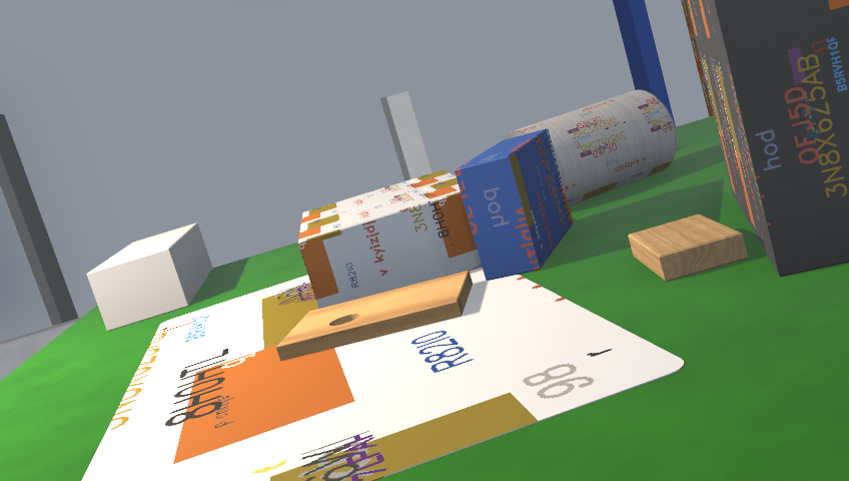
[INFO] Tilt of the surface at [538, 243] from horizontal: 89 deg
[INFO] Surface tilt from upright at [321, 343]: 0 deg
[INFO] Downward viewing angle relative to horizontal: 9 deg
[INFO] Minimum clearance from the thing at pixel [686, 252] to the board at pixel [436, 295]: 3.5 in
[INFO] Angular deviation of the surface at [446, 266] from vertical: 0 deg
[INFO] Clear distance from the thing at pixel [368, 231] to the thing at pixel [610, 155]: 1.4 in
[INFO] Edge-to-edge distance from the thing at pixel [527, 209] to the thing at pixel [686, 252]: 2.2 in
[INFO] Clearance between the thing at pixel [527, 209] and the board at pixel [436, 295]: 0.3 in
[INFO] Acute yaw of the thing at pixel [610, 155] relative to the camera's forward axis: 67 deg
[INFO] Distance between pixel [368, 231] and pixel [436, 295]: 3.3 in
